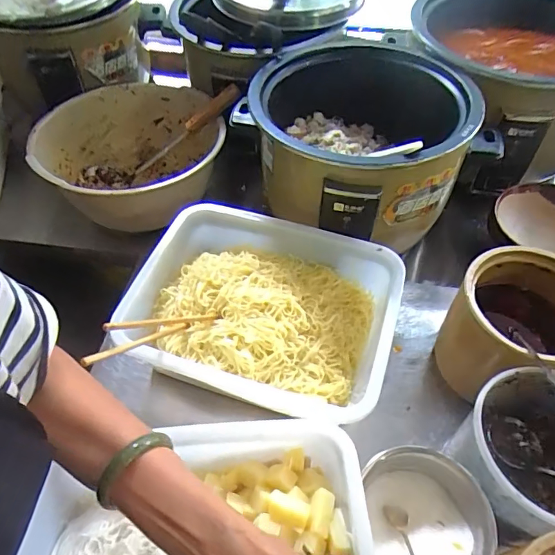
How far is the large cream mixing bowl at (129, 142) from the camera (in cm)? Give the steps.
Opposite edges: (26, 144), (223, 144)
True span: about 34.8 cm
Apparent span = 223 - 26 = 197 px
Focal length: about 470 px
Distance from the camera = focal length * true span / apparent span = 470 * 34.8 / 197 = 83.0 cm
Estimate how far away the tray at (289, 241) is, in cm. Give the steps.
Opposite edges: (127, 289), (390, 356)
True span: about 37.0 cm
Apparent span = sqrt((390 - 127)^2 + (356 - 289)^2) = 271 px
Distance from the camera = focal length * true span / apparent span = 470 * 37.0 / 271 = 64.2 cm
